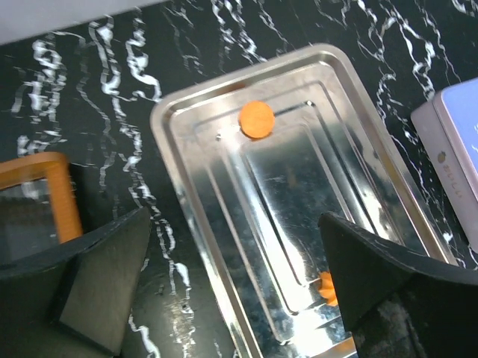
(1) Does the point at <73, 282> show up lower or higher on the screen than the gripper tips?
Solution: lower
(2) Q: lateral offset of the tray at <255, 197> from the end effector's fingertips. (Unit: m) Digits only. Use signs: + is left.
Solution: -0.018
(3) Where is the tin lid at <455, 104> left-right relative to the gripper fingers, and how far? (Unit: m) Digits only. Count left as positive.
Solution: -0.236
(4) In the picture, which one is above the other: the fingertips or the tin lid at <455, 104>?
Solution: the tin lid at <455, 104>
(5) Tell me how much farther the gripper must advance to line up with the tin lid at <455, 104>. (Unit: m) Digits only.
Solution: 0.188
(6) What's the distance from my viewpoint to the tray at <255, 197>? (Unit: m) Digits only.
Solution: 0.336
